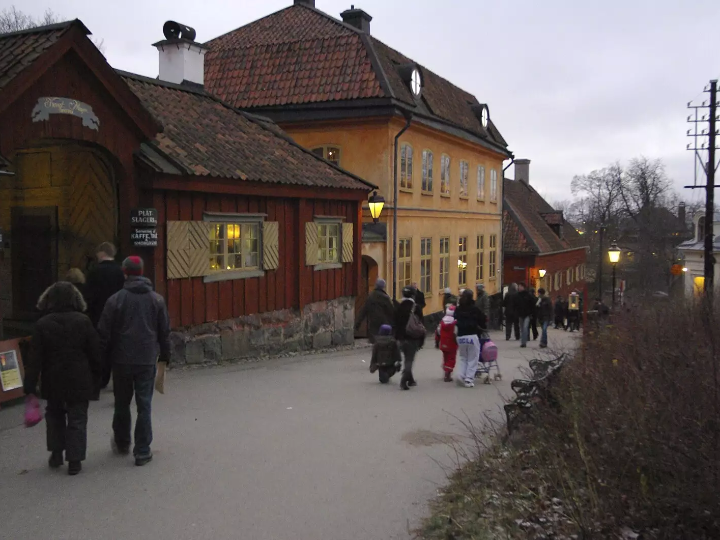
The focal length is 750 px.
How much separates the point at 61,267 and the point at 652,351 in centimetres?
932

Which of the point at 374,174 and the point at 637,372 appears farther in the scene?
the point at 374,174

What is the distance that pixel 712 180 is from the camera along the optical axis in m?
29.1

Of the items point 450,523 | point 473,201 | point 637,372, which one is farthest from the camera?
point 473,201

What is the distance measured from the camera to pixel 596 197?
70072 mm

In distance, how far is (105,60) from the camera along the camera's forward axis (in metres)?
10.3

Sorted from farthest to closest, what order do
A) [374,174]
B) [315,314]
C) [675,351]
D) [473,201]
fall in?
[473,201]
[374,174]
[315,314]
[675,351]

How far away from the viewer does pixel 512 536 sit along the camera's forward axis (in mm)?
4720

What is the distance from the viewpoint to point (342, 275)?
17517mm

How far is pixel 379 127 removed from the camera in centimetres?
2273

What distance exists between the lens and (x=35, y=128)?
9.43 m

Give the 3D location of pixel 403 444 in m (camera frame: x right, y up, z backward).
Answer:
(0.45, -1.81, -7.77)

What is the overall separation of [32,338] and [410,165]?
63.4 feet

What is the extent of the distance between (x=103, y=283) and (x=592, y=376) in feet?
17.9

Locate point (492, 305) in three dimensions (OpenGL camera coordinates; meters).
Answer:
(5.80, -1.54, -32.86)

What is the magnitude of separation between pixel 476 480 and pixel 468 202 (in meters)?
25.4

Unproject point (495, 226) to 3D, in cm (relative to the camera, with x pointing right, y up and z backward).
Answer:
(634, 203, -3511)

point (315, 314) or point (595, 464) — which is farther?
point (315, 314)

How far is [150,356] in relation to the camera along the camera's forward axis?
21.8 ft

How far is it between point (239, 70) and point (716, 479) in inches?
898

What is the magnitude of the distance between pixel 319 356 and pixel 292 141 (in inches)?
203

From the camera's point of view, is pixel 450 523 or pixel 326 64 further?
pixel 326 64

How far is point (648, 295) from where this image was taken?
17.3m
